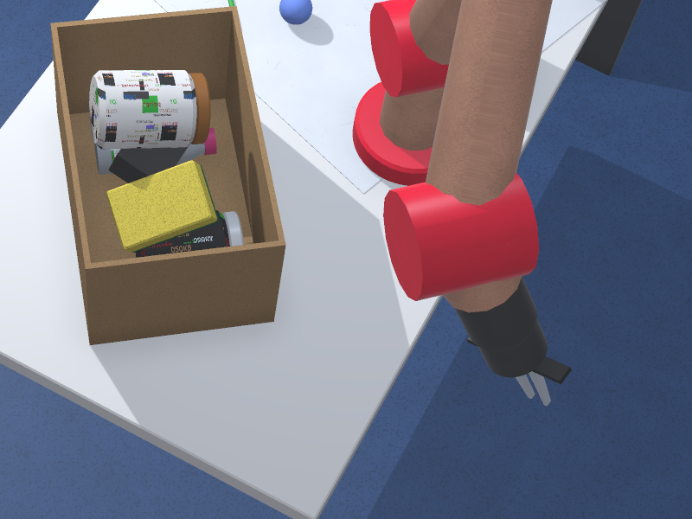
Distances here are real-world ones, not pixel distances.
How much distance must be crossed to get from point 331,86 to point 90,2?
0.927 m

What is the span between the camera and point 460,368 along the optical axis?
99.76 inches

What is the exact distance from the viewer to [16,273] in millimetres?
1823

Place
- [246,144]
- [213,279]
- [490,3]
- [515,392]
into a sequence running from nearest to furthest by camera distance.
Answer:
[490,3], [213,279], [246,144], [515,392]

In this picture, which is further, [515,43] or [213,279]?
[213,279]

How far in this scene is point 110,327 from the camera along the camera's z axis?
176.4 cm

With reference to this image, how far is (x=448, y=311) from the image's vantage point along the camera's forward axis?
2579 mm

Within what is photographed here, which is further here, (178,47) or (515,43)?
(178,47)

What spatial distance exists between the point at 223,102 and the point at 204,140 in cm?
19.2

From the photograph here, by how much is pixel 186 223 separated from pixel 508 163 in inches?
15.41

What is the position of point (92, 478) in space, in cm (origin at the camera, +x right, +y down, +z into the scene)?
(-35.9, 31.2, 238.6)

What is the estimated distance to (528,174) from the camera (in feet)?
8.916

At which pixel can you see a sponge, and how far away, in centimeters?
(162, 207), 173.2 centimeters

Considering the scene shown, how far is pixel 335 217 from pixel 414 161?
0.111 m

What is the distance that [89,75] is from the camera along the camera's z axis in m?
1.868

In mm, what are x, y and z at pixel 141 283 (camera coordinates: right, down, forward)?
(-206, 24, 1692)

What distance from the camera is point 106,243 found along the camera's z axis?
72.84 inches

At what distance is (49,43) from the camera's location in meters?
2.740
